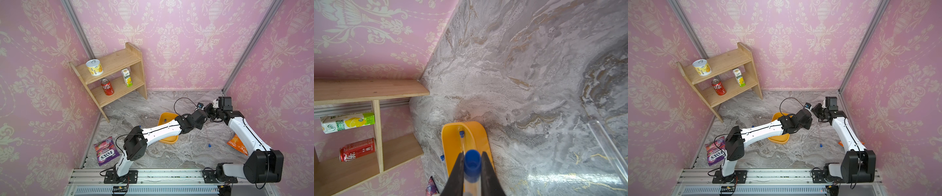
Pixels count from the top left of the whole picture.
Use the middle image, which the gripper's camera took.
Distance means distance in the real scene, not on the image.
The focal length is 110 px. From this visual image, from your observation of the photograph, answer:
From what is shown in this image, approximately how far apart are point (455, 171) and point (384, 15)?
1.521 feet

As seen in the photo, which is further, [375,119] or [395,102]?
[395,102]

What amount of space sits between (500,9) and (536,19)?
9.2 centimetres

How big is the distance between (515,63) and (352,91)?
1.854ft

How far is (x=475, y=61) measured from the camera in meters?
0.327

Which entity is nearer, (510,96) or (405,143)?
(510,96)

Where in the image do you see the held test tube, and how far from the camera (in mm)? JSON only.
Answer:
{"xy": [472, 162], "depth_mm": 87}

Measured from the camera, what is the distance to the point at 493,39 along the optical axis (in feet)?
0.914

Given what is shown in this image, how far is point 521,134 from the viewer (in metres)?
0.248

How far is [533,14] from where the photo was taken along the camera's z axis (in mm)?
212

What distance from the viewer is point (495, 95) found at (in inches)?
11.27

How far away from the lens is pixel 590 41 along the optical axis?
163 millimetres

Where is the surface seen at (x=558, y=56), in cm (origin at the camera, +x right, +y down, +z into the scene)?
(15.2, -6.3, 19.1)

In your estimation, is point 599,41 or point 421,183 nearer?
point 599,41

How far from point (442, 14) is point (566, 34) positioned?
386mm

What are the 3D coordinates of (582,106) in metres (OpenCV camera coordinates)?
(0.178, 0.016, 0.174)

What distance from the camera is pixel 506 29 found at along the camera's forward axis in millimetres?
253

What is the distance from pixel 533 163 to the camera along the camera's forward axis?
9.23 inches

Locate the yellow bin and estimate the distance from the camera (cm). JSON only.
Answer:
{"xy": [452, 148], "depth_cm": 38.7}
